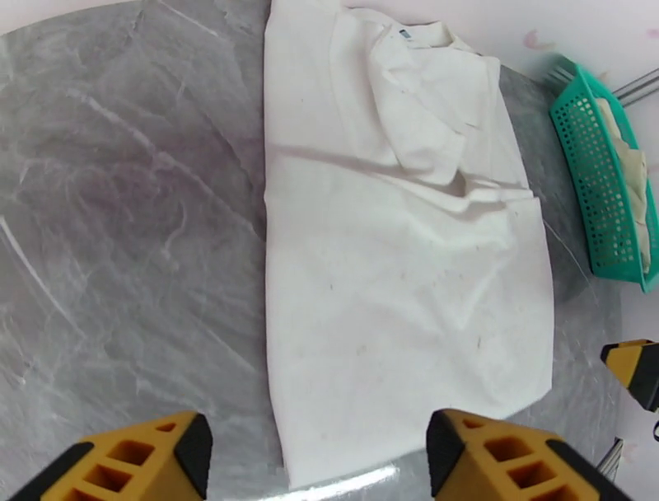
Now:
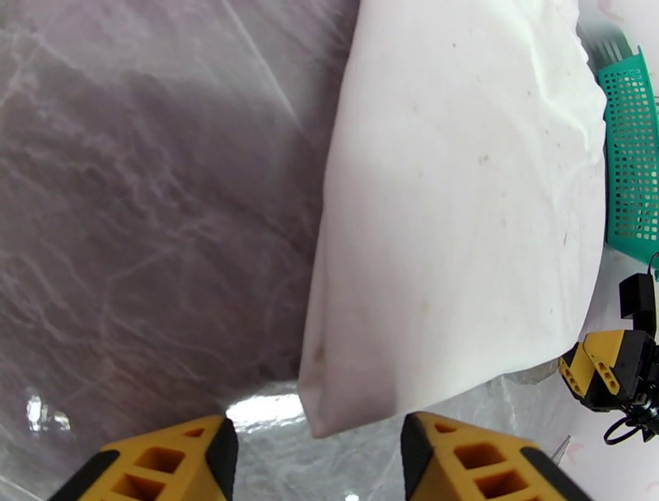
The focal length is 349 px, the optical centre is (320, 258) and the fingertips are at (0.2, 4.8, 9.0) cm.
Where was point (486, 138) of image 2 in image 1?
[364, 332]
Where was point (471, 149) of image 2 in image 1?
[352, 351]
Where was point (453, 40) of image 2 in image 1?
[329, 283]
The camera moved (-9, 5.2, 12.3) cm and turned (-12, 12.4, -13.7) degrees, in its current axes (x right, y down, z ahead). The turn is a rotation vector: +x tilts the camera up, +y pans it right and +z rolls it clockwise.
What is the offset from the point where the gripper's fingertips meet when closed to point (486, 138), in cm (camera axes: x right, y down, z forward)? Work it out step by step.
Same point in image 1: (364, 332)
Lens distortion: too large to triangulate
Depth ≈ 11.4 cm
Right of the camera ≈ 6.3 cm
Down from the camera ≈ -4.5 cm
Offset = (right, down, depth) - fingertips = (6.3, -4.5, 11.4) - (0.2, 4.8, 9.0) = (6.1, -9.3, 2.4) cm
Is that point where the fingertips would close? no
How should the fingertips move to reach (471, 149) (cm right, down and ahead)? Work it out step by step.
Same point in image 1: (352, 351)
Lens distortion: small
With the camera's turn undone = (352, 351) rotated by (12, -12.4, 13.7) degrees = (263, 273)
Shift in x = 263 - 471 = -208 px
Pixels from centre = 263 - 320 = -57 px
Depth = (focal length · move right - pixels from centre · move ahead) / shift = (349 · (-9) - (-57) · 12.3) / (-208) = (-3141 - (-701.1)) / (-208) = -2439.9 / (-208) = 11.7 cm
Right of the camera ≈ 5.7 cm
Down from the camera ≈ -4.1 cm
Offset = (right, down, depth) - fingertips = (5.7, -4.1, 11.7) - (0.2, 4.8, 9.0) = (5.5, -8.9, 2.7) cm
Is that point where the fingertips would close? no
